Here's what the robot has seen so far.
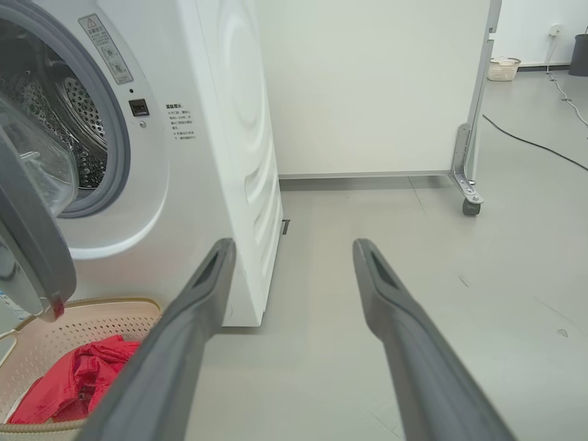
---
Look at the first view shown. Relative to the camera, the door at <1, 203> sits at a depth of 23.1cm.
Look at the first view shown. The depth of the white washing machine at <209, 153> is 39.5cm.
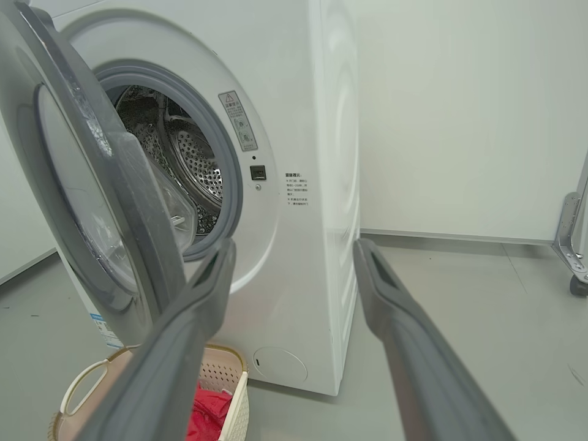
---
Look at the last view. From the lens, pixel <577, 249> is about 80.5cm away.
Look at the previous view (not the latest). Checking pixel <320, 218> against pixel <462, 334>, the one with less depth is pixel <462, 334>.
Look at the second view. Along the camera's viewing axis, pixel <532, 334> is 61.3cm out.
